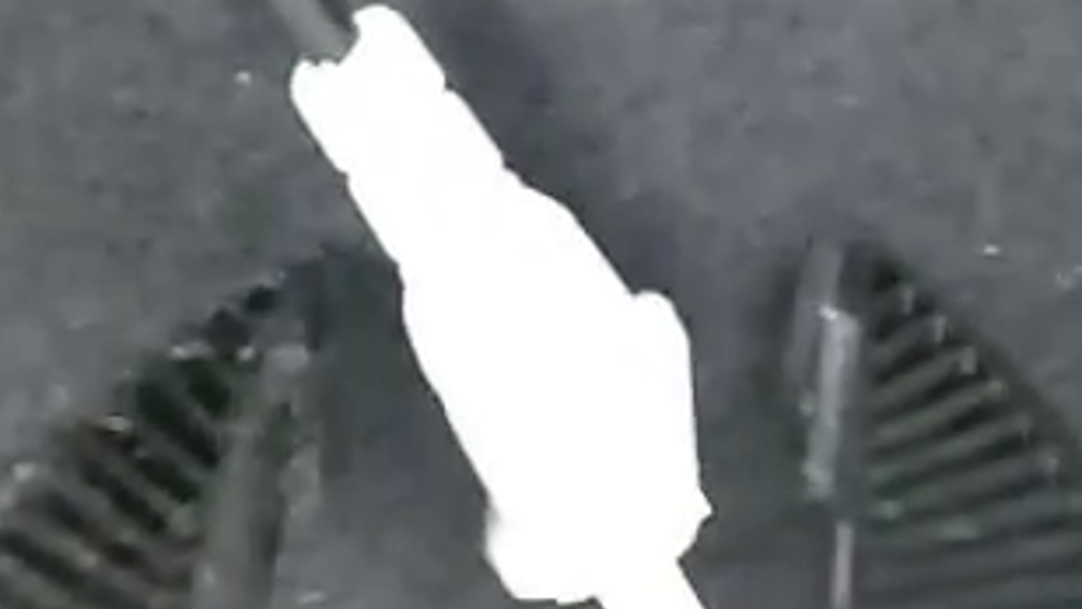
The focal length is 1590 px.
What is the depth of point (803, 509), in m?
0.131
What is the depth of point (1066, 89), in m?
0.115
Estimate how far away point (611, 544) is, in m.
0.113
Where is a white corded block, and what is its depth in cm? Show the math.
Location: (558, 369)
Edge pixels: (428, 377), (631, 290)
Apparent span = sqrt((631 - 428)^2 + (377 - 290)^2) = 221 px
Actual span: about 1.6 cm
Distance = focal length * actual span / apparent span = 1590 * 1.6 / 221 = 11.5 cm
